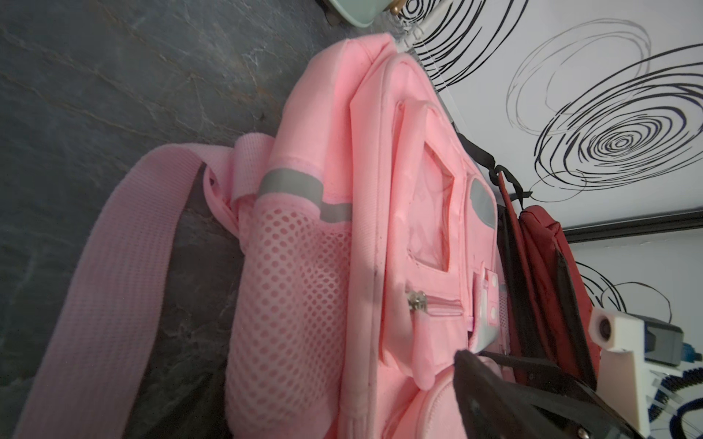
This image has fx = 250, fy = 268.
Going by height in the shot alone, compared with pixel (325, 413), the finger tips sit higher.
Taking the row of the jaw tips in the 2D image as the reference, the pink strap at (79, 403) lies below it.
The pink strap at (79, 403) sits 3.5 in from the gripper's fingertips.
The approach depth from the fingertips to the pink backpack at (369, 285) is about 0.8 in.
